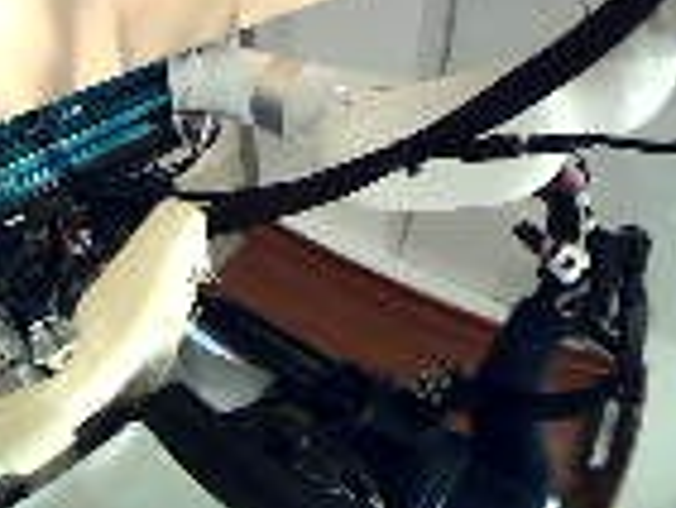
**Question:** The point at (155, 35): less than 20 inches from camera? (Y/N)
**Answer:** Y

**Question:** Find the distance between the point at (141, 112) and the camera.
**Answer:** 15.2 inches

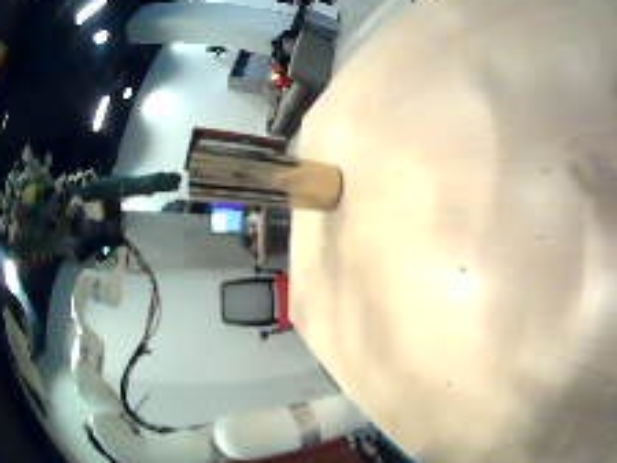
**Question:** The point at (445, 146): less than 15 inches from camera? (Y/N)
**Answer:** Y

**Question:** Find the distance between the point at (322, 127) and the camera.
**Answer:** 21.3 inches

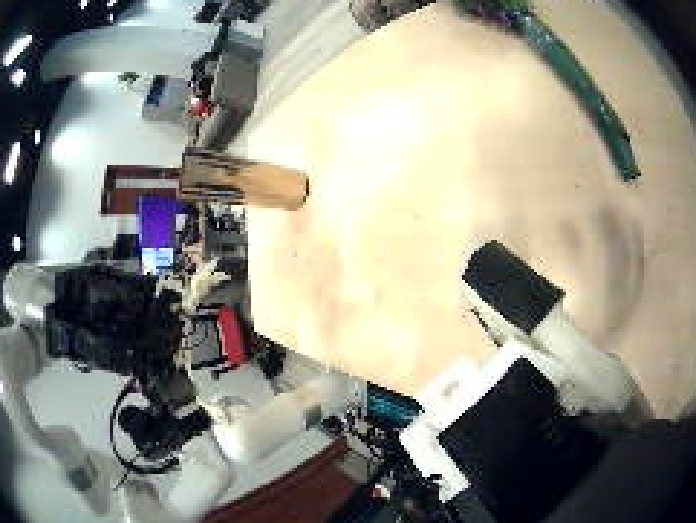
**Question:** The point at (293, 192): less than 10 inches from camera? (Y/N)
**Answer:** N

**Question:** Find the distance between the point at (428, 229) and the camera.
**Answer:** 12.8 inches

